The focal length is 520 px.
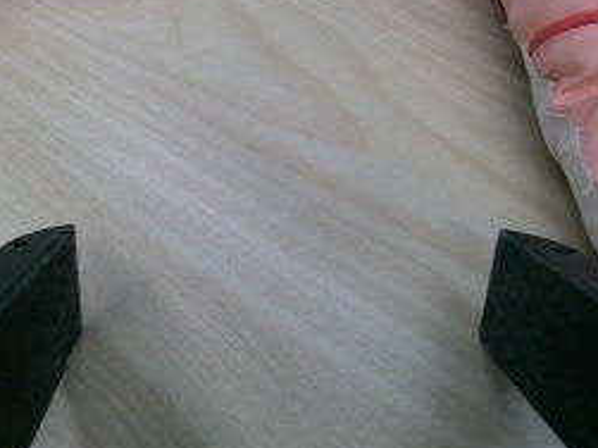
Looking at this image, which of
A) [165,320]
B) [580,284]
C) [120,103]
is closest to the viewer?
[580,284]

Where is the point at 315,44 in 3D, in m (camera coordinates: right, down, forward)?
(0.004, -0.050, 0.143)

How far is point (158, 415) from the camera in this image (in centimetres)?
9.4

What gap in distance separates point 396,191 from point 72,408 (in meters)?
0.08

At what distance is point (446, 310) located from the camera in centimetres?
11.1

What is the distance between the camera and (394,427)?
0.10 meters

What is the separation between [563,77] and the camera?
4.51 inches

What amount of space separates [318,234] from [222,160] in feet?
0.09

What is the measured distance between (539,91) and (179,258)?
0.09 m

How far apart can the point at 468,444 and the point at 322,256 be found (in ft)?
0.14

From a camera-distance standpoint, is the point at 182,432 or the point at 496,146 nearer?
the point at 182,432

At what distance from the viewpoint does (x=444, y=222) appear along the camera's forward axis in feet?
0.40

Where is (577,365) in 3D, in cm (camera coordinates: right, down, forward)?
(3.7, 1.9, 7.6)

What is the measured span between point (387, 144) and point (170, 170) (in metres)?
0.05

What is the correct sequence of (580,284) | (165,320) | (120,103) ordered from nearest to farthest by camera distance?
1. (580,284)
2. (165,320)
3. (120,103)

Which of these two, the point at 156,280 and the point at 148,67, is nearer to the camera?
the point at 156,280

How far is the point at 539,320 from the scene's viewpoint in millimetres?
83

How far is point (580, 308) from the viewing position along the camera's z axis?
75mm

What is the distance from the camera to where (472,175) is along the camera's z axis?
0.421ft

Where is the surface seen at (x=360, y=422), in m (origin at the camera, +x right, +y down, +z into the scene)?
(0.011, 0.037, 0.098)

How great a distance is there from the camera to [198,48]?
0.452 ft

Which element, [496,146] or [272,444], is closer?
[272,444]

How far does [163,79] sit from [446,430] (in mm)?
103
